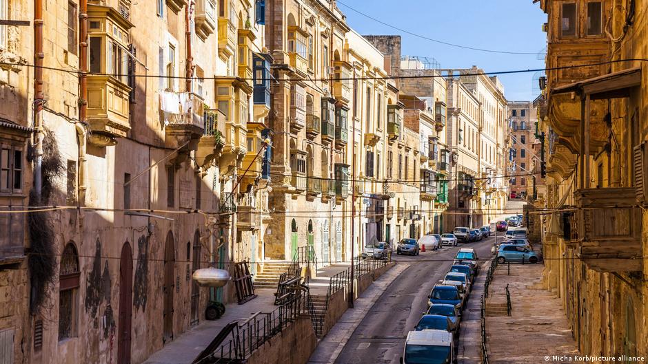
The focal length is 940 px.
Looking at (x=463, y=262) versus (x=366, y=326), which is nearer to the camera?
(x=366, y=326)

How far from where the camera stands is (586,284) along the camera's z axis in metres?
29.4

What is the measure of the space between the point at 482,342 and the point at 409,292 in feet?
66.7

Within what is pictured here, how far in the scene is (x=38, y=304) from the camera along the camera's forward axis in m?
19.2

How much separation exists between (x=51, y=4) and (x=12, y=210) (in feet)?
15.5

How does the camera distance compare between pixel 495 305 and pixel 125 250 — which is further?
pixel 495 305

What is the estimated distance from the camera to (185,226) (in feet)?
109

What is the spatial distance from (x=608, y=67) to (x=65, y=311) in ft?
46.6

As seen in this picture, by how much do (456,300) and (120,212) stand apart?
21.3 m

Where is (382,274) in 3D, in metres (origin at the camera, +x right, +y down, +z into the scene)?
(3.62, 5.73, 58.62)

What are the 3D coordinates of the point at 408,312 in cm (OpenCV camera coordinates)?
(400, 621, 4478)

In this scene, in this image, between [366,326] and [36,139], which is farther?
[366,326]

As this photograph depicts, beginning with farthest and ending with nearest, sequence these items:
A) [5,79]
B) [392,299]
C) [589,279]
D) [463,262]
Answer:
[463,262], [392,299], [589,279], [5,79]

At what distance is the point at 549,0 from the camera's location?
81.1 ft

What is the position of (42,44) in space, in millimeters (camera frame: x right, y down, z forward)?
(-5660, -2771, 18984)

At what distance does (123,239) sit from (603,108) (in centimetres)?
1301

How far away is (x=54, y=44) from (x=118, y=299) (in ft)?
26.7

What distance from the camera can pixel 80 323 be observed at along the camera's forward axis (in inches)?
862

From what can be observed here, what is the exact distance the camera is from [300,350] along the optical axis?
3394 centimetres

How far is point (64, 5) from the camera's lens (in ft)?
67.4

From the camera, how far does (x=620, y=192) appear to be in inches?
706

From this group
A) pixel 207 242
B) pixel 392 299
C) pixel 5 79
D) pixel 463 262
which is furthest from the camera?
pixel 463 262

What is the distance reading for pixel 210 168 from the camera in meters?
37.4
